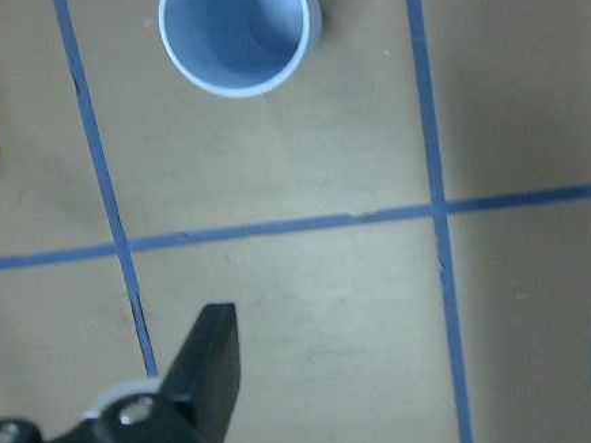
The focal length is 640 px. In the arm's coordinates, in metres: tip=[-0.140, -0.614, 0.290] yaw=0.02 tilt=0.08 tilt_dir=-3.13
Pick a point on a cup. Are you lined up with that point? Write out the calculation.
Cup: pixel (239, 15)
Where the gripper would land: (428, 138)
Offset right in the image ≈ -0.122 m
Offset up in the image ≈ 0.084 m
Image right, in the arm's axes = (cos(yaw), sin(yaw)) = (cos(0.02), sin(0.02)) = (1.000, 0.020)
Image up, in the arm's axes = (-sin(yaw), cos(yaw)) = (-0.020, 1.000)
Move = offset right × image right + offset up × image up = -0.122 × (1.000, 0.020) + 0.084 × (-0.020, 1.000) = (-0.124, 0.082) m
Goal = tip + move = (-0.140, -0.614) + (-0.124, 0.082) = (-0.264, -0.532) m
Distance to move = √((-0.124)² + 0.082²) = 0.149 m
Lined up (within 0.02 m)? 0.149 ≥ 0.02, so no
